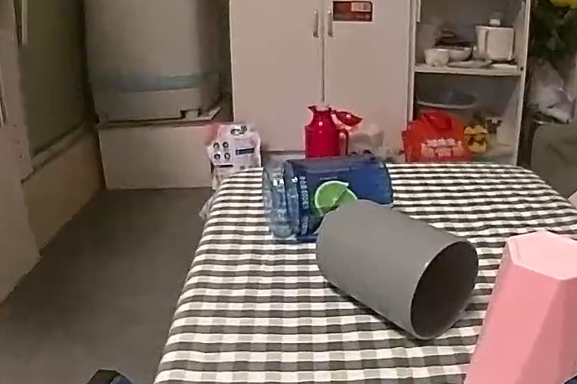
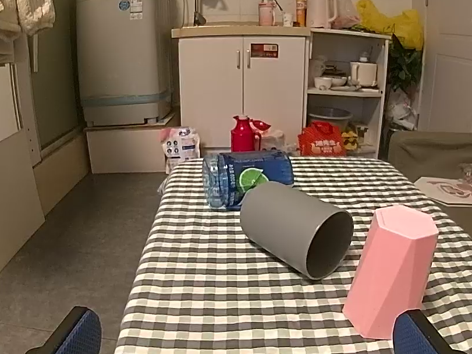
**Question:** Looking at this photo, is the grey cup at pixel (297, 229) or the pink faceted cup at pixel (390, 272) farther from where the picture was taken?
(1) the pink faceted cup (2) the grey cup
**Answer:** 2

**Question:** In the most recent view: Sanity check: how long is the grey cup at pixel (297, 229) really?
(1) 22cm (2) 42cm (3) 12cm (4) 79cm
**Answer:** 3

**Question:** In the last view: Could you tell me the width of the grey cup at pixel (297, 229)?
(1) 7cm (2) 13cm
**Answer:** 1

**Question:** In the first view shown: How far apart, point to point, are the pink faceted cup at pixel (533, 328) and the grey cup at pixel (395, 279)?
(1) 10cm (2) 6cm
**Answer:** 1

